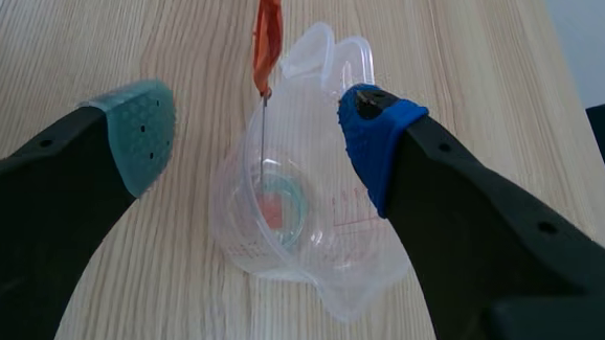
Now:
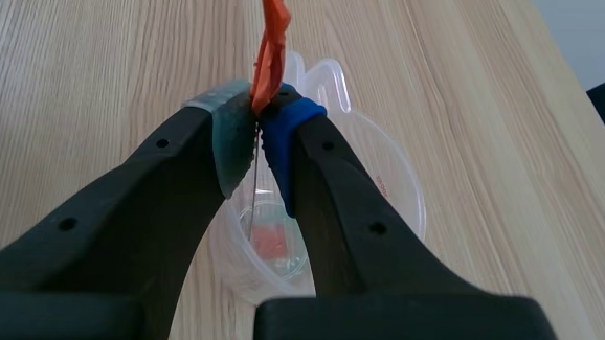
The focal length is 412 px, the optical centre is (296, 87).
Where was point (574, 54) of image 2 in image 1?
[572, 71]
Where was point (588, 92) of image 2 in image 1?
[588, 110]
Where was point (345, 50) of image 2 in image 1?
[364, 30]
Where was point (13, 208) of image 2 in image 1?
[11, 139]
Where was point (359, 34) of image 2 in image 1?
[379, 16]
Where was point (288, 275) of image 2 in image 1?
[280, 246]
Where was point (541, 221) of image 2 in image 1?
hidden
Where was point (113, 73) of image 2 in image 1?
[128, 15]
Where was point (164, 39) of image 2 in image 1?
out of view
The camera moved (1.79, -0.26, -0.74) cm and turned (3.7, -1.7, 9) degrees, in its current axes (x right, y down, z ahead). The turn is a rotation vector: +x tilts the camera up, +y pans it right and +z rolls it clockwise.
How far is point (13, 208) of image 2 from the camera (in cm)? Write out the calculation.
Match in image 1: (11, 139)
Lens distortion: too large to triangulate
Depth ≈ 20.6 cm
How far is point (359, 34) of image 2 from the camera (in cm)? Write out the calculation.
Match in image 1: (379, 16)
Lens distortion: small
Without the rotation = (379, 16) rotated by (-3.7, 1.7, -9) degrees = (381, 30)
Disparity in x = 381 − 359 = 22 px
Pixels from centre = 381 − 296 = 85 px
Depth = (focal length × move right − pixels from centre × move ahead) / disparity = (412 × 1.79 − 85 × (-0.74)) / 22 = (737.48 − (-62.9)) / 22 = 800.38 / 22 = 36.4 cm
